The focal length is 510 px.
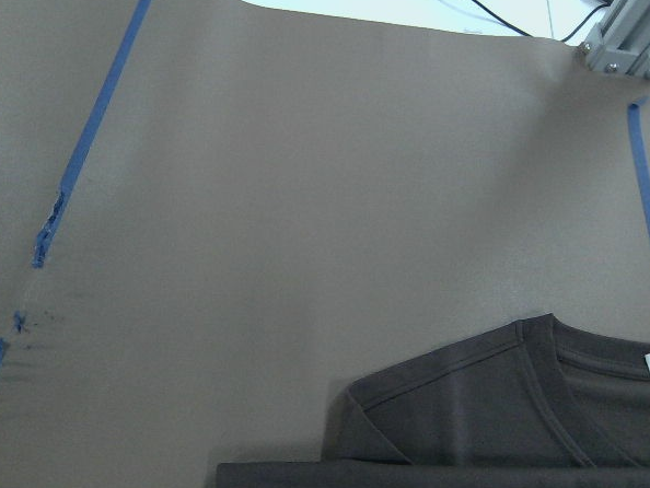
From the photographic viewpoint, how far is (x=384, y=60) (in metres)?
0.409

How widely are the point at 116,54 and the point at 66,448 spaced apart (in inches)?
11.24

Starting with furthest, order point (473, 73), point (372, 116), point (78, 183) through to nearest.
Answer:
point (473, 73) > point (372, 116) > point (78, 183)

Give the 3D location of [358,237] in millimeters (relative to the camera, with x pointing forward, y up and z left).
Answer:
(334, 4, -22)

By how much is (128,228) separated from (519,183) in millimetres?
269

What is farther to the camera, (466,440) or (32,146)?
(32,146)

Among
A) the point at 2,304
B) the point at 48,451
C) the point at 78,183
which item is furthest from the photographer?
the point at 78,183

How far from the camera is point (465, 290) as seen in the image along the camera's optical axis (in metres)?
0.323

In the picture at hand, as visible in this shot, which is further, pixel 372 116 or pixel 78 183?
pixel 372 116

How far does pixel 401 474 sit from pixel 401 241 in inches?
5.52

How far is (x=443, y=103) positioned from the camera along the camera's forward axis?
1.290 ft

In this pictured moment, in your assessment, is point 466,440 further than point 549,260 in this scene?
No

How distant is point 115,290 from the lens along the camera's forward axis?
12.01 inches

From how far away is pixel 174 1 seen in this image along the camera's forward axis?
42.2 centimetres

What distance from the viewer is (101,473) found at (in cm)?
26.0

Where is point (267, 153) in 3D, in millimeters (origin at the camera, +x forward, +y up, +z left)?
(359, 64, 41)

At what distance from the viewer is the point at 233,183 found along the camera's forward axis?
1.135 feet

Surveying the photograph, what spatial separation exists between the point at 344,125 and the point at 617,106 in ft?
0.722

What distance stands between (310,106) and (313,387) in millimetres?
207

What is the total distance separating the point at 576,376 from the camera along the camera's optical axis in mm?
302

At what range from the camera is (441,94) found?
0.397 m

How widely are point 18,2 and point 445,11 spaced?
0.443 meters

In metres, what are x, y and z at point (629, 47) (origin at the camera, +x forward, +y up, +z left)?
(0.391, 0.151, -0.234)
